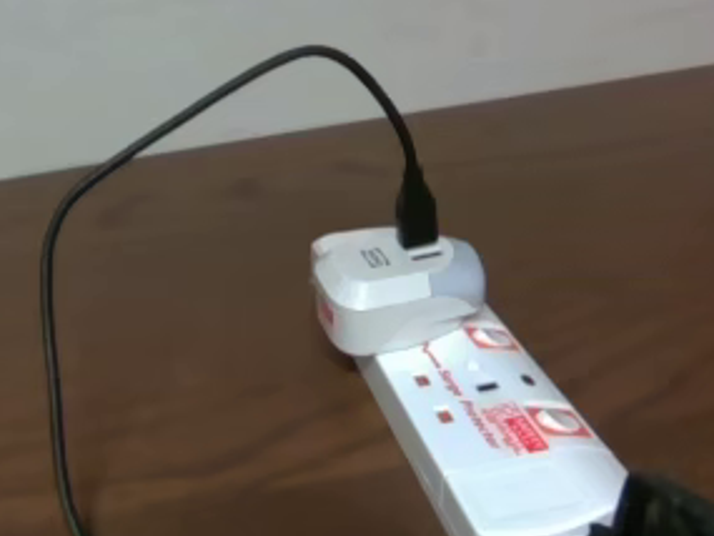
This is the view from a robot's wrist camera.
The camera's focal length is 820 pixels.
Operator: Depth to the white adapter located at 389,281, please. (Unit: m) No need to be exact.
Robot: ~0.35 meters
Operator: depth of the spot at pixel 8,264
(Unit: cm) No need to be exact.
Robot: ~46 centimeters
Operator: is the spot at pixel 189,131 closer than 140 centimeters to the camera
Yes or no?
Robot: yes
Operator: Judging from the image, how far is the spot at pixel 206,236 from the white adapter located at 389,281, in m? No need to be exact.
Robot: ~0.17 meters
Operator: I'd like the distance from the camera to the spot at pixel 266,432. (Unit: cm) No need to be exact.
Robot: ~34 centimeters
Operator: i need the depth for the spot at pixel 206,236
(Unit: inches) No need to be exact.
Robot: ~19 inches
